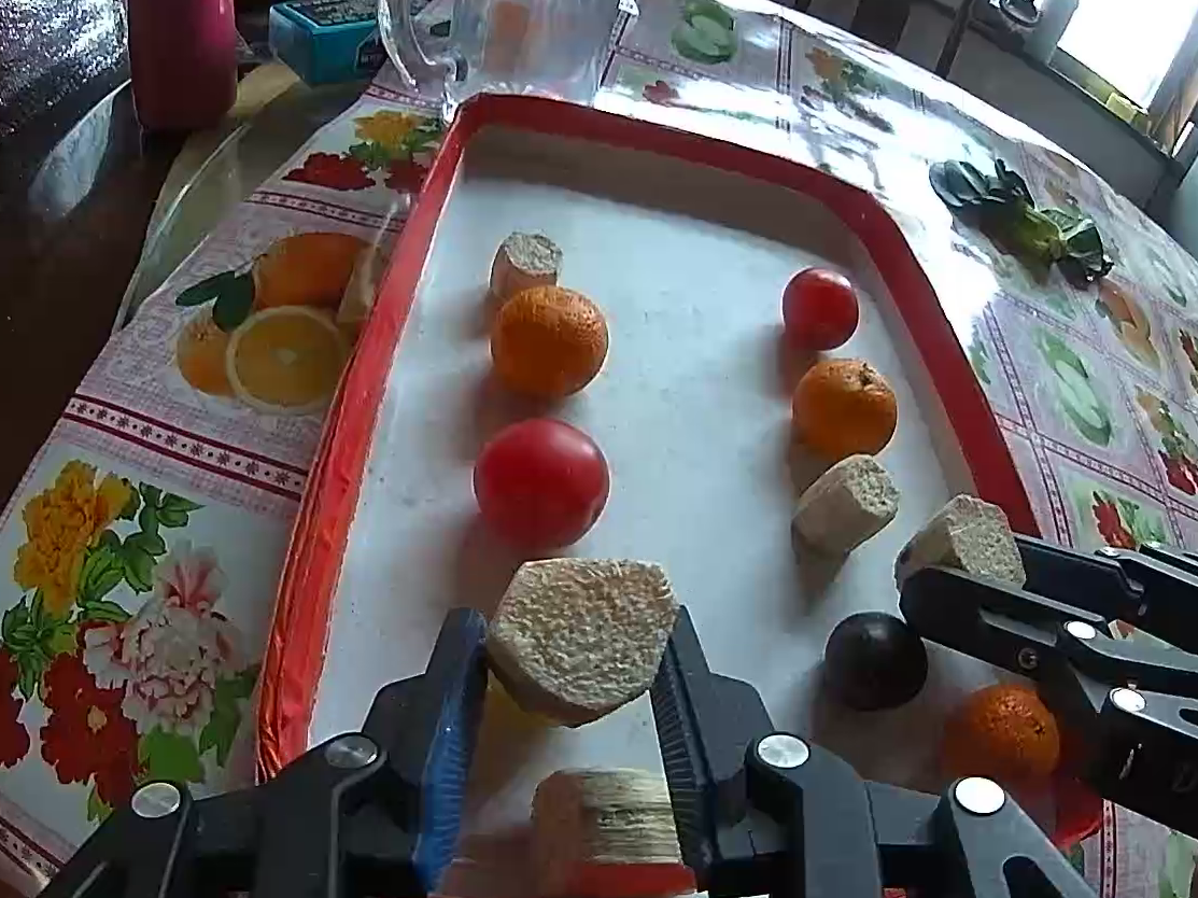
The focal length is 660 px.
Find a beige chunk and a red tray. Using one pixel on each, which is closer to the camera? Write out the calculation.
Beige chunk: at (581, 648), depth ~ 10.1 cm
Red tray: at (338, 436), depth ~ 14.3 cm
Compare the depths: 10.1 < 14.3
Closer to the camera: beige chunk
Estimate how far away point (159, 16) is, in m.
0.265
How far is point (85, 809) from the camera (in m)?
0.106
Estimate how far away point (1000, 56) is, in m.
1.154
